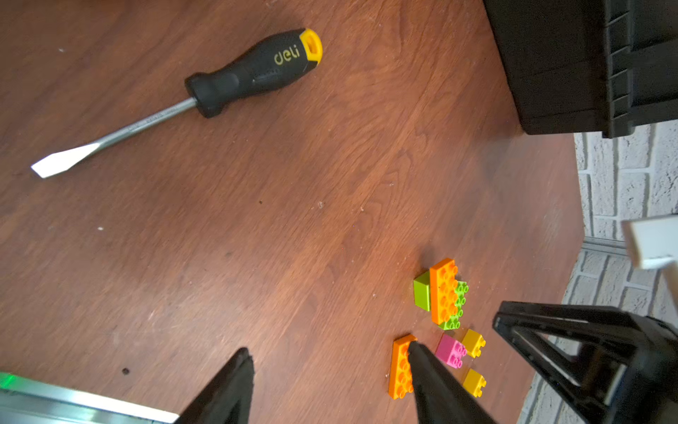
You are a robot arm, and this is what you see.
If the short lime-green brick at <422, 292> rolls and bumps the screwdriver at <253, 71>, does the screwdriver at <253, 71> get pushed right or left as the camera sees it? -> left
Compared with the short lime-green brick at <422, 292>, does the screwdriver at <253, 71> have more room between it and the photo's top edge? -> no
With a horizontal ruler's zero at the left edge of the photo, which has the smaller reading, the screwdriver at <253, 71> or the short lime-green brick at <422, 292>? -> the screwdriver
